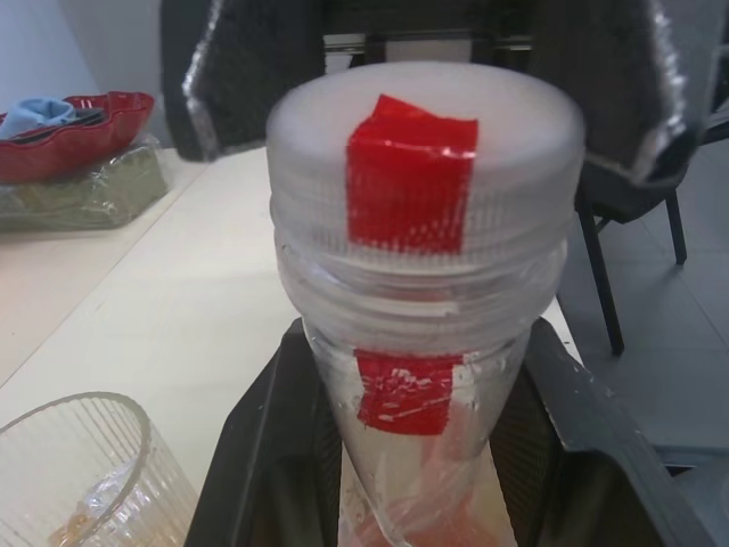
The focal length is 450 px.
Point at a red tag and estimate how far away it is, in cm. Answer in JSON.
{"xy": [406, 401], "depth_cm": 5.6}
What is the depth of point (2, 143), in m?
0.434
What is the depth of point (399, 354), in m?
0.053
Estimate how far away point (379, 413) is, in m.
0.058
